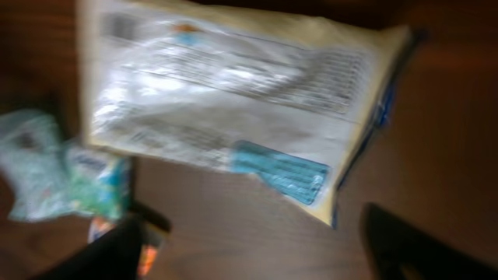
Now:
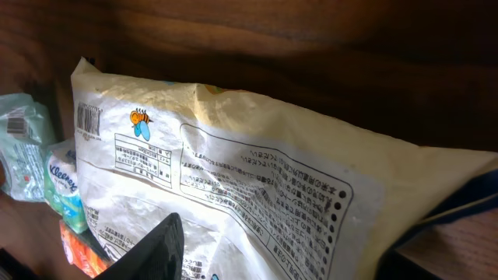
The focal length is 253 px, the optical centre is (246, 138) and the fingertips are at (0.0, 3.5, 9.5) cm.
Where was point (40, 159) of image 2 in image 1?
[59, 168]
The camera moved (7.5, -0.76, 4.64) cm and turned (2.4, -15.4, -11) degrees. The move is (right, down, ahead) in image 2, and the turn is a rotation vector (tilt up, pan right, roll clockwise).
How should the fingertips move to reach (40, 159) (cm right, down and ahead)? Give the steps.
Match in image 1: (59, 168)
Lens distortion: small
With the camera's turn undone = (59, 168) rotated by (-2.4, 15.4, 11) degrees = (145, 148)
Parallax in x = 145 - 40 = 105 px
Pixels from centre = 145 - 246 = -101 px
Depth = (focal length * move right - pixels from centre * move ahead) / parallax = (253 * 7.5 - (-101) * 4.64) / 105 = (1897.5 - (-468.64)) / 105 = 2366.14 / 105 = 22.5 cm
Right of the camera ~ -18.6 cm
Down from the camera ~ 1.9 cm
Offset = (right, down, depth) - fingertips = (-18.6, 1.9, 22.5) - (0.0, 3.5, 9.5) = (-18.6, -1.6, 13.0) cm
Between the fingers? no
